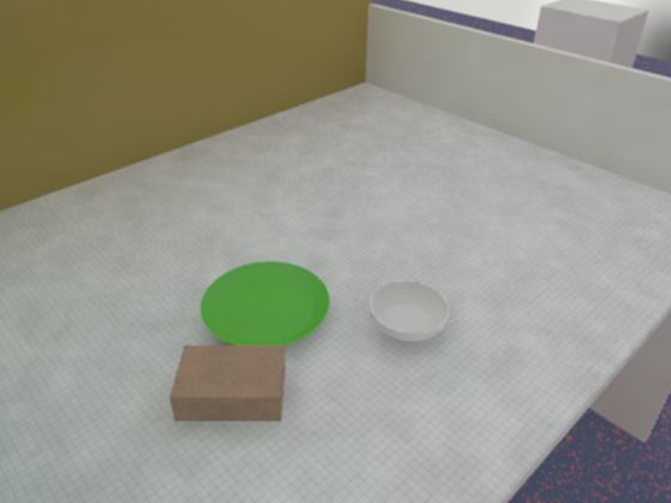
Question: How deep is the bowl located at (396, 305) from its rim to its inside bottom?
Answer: 1.4 inches

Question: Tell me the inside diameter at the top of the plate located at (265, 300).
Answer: 8.7 inches

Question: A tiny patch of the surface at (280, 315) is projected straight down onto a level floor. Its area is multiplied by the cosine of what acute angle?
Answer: 0 degrees

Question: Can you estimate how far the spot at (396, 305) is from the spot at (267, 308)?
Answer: 8.8 inches

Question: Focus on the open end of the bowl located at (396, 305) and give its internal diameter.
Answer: 4.9 inches

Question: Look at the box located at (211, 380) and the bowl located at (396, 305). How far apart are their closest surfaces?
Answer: 6.3 inches

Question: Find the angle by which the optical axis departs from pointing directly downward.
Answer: 53 degrees

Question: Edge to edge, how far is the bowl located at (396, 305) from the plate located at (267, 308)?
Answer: 2.8 inches

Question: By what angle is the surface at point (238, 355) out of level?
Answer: 0 degrees

